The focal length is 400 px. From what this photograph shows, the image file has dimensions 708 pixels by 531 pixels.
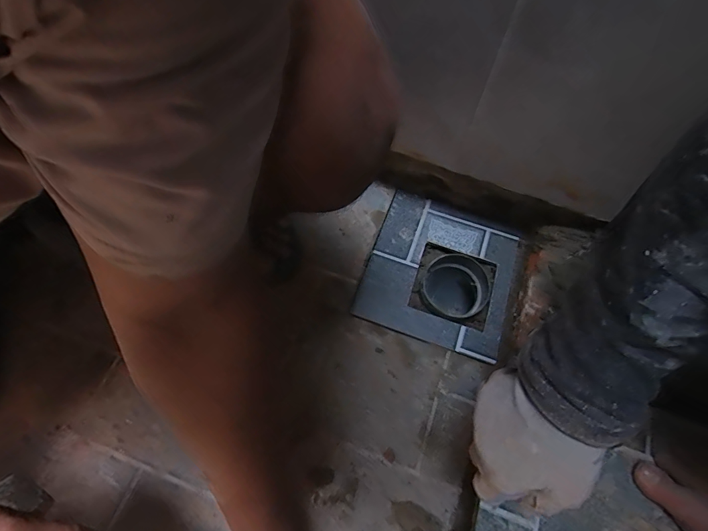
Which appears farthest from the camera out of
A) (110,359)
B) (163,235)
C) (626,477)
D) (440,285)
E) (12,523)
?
(440,285)

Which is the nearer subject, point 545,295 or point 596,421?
point 596,421

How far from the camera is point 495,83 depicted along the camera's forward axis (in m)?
0.430

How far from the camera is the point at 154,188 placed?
0.527 feet

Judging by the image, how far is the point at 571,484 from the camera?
0.852 ft

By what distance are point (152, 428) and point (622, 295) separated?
0.498m

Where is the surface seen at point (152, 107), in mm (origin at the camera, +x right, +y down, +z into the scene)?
(-70, -55, 139)

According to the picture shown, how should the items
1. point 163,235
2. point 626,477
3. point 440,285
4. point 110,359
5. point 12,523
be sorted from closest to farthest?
point 163,235, point 12,523, point 626,477, point 110,359, point 440,285

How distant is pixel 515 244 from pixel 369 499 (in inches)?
16.33

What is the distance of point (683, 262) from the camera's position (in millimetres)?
208

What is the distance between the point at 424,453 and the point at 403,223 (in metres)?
0.322

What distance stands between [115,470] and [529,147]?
611 millimetres

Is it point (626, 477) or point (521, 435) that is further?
point (626, 477)

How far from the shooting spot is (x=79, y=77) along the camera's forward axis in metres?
0.127

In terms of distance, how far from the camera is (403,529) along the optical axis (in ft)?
1.462

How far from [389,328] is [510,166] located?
0.259 metres

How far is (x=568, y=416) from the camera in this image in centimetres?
24.9

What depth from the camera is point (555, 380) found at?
0.254 m

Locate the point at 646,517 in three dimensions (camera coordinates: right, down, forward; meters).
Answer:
(0.286, 0.246, 0.389)

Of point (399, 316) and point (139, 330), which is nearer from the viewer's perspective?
point (139, 330)

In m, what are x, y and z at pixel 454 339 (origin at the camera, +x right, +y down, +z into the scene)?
(0.137, 0.101, 0.542)

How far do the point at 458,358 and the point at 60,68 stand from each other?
50.2 cm

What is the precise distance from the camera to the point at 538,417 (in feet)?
0.867
